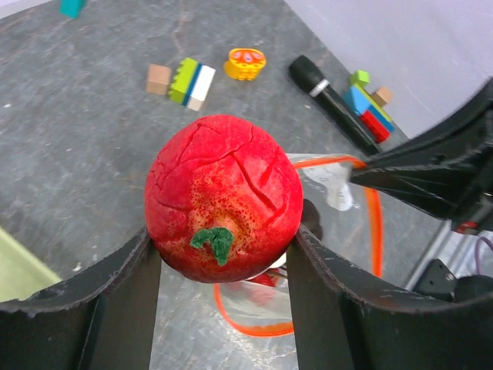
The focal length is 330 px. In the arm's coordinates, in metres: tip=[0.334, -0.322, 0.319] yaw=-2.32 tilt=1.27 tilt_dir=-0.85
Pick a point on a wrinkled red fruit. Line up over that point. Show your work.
Wrinkled red fruit: at (223, 186)
Going straight down, the gripper lands at: (226, 227)
Offset right in the picture ≈ -0.014 m
Offset up in the picture ≈ 0.001 m
Picture right, in the arm's axes = (cos(yaw), sin(yaw)) = (cos(-2.32), sin(-2.32)) = (-0.681, -0.732)
Picture up, in the arm's axes = (-sin(yaw), cos(yaw)) = (0.732, -0.681)
Move = offset right · picture right + offset up · picture up = -0.014 · (-0.681, -0.732) + 0.001 · (0.732, -0.681) = (0.010, 0.010) m
Goal = tip + move = (0.334, -0.322) + (0.010, 0.010) = (0.344, -0.312) m
Distance to move = √(0.010² + 0.010²) = 0.014 m
Lined up to begin with (within 0.02 m)? 0.014 < 0.02, so yes
